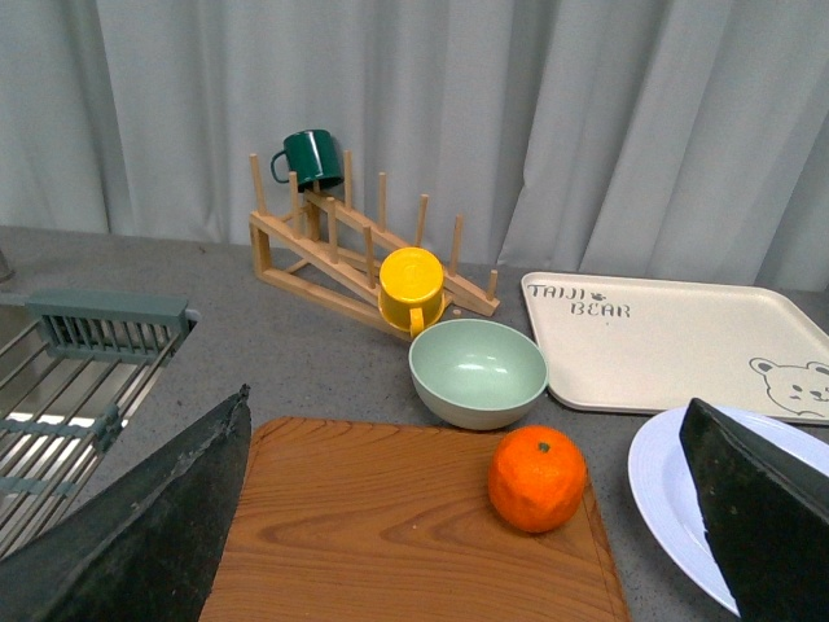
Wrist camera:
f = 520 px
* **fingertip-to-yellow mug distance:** 43 centimeters
